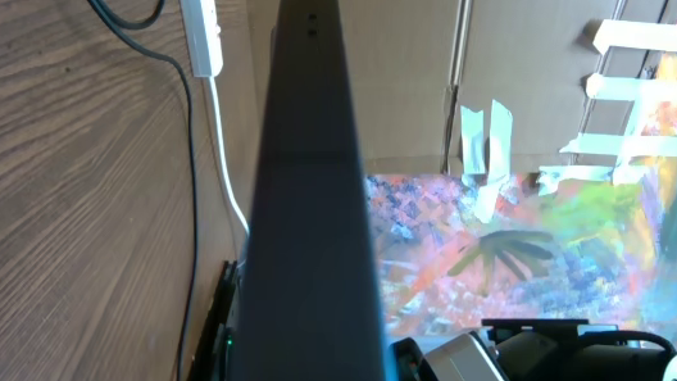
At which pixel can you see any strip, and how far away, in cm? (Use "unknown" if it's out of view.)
(204,16), 46.0cm

